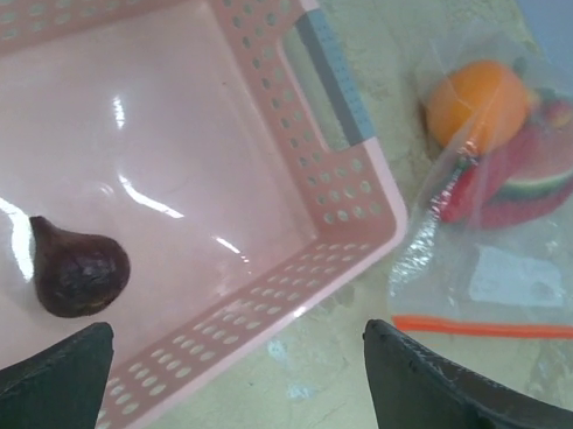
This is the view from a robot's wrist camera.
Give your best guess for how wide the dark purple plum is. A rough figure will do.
5 cm.

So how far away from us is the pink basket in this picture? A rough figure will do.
30 cm.

